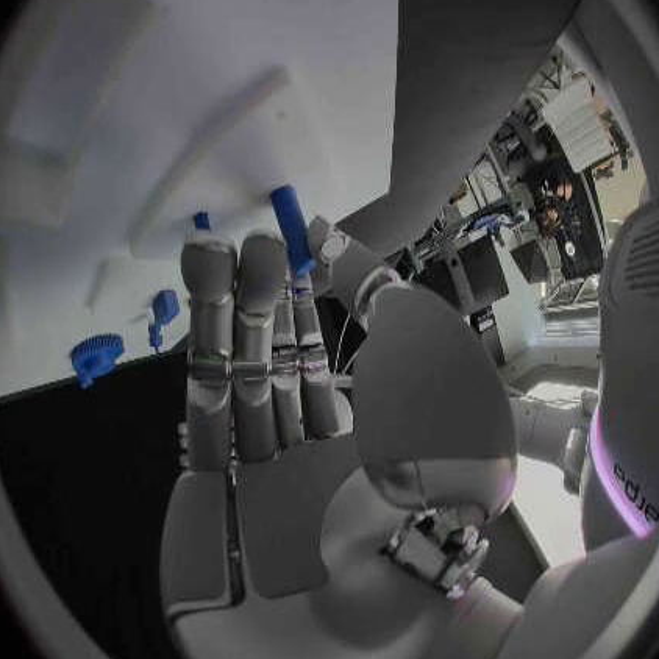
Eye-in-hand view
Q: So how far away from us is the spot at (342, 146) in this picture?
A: 111 millimeters
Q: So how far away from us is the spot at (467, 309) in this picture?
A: 1030 millimeters
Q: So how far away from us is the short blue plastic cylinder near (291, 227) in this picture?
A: 113 millimeters
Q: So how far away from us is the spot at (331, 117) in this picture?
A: 87 millimeters
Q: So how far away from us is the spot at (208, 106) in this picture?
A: 54 millimeters
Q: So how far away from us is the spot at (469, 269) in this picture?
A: 998 millimeters
